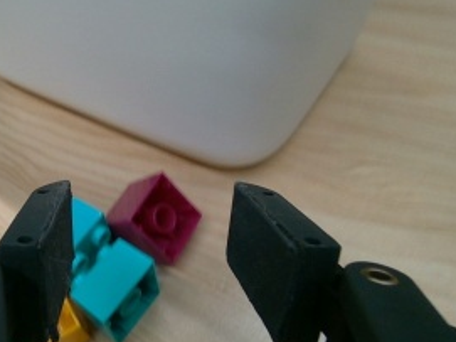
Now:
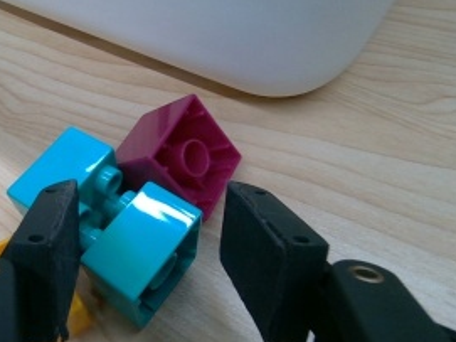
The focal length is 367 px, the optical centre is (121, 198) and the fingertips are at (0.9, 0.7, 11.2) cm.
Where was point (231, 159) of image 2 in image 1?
[194, 217]
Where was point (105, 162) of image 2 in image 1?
[98, 222]
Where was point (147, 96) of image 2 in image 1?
[135, 165]
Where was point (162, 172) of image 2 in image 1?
[138, 231]
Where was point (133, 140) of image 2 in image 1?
[119, 206]
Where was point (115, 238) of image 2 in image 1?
[95, 275]
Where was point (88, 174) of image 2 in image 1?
[86, 231]
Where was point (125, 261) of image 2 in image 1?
[100, 291]
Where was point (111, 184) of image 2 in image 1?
[103, 239]
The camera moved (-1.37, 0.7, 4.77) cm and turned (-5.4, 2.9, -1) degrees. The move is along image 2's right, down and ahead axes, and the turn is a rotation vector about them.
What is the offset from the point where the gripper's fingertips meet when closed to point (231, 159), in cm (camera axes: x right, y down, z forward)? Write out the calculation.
Match in image 1: (194, 217)
Lens distortion: small
With the camera's turn undone = (194, 217) rotated by (5.4, -2.9, 1) degrees = (175, 183)
Shift in x = 175 - 231 = -56 px
Pixels from centre = 175 - 121 = 54 px
Depth = (focal length * move right - pixels from centre * move ahead) / shift = (367 * (-1.37) - 54 * 4.77) / (-56) = (-502.79 - 257.58) / (-56) = -760.37 / (-56) = 13.6 cm
Right of the camera = (x - centre x) * depth / focal length = (231 - 121) * 13.6 / 367 = 4.1 cm
Down from the camera = (y - centre y) * depth / focal length = (159 - 198) * 13.6 / 367 = -1.4 cm
Offset = (right, down, depth) - fingertips = (4.1, -1.4, 13.6) - (0.9, 0.7, 11.2) = (3.2, -2.1, 2.4) cm
Between the fingers? no
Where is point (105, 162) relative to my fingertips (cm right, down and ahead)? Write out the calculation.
Match in image 1: (98, 222)
Lens distortion: small
With the camera's turn undone = (98, 222) rotated by (5.4, -2.9, 1) degrees = (79, 187)
Shift in x = 79 - 105 = -26 px
Pixels from centre = 79 - 121 = -42 px
Depth = (focal length * move right - pixels from centre * move ahead) / shift = (367 * (-1.37) - (-42) * 4.77) / (-26) = (-502.79 - (-200.34)) / (-26) = -302.45 / (-26) = 11.6 cm
Right of the camera = (x - centre x) * depth / focal length = (105 - 121) * 11.6 / 367 = -0.5 cm
Down from the camera = (y - centre y) * depth / focal length = (162 - 198) * 11.6 / 367 = -1.1 cm
Offset = (right, down, depth) - fingertips = (-0.5, -1.1, 11.6) - (0.9, 0.7, 11.2) = (-1.4, -1.8, 0.4) cm
Between the fingers? maybe
